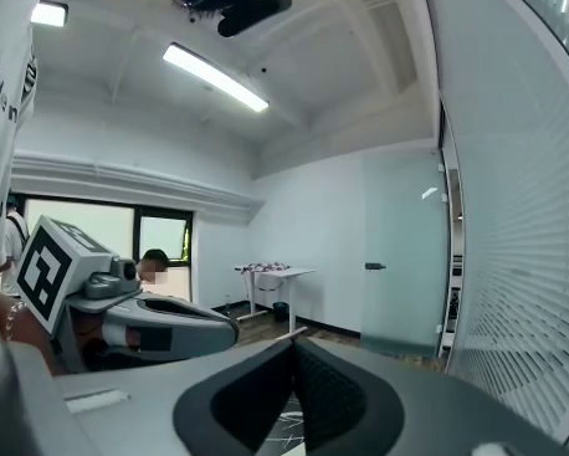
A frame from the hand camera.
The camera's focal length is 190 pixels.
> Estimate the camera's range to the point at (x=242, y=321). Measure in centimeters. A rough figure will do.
Roughly 261 cm.
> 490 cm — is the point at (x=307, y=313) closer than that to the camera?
Yes.
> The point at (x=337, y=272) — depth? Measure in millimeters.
Approximately 2263 mm.
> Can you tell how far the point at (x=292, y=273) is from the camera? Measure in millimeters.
Roughly 2039 mm from the viewpoint.
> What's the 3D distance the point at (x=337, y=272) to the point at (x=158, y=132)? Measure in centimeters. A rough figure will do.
That's roughly 306 cm.
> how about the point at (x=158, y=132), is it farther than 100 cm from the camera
Yes.
